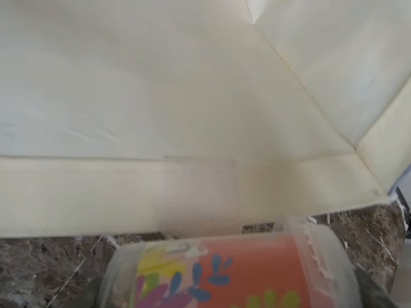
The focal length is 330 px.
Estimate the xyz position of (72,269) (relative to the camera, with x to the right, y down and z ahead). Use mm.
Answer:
(-86, 69, 233)

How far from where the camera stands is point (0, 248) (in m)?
0.21

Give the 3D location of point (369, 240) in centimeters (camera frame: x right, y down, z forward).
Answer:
(22.2, 10.7, 44.5)

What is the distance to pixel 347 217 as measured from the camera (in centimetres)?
41.9

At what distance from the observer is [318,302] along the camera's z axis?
0.07 meters

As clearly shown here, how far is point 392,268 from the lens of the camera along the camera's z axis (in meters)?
0.47

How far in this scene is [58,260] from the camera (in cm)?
22.8

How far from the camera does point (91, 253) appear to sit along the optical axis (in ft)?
0.79

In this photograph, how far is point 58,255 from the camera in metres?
0.23

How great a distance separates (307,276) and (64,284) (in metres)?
0.20

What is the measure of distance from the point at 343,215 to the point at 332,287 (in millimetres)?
376

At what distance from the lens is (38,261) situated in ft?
0.73
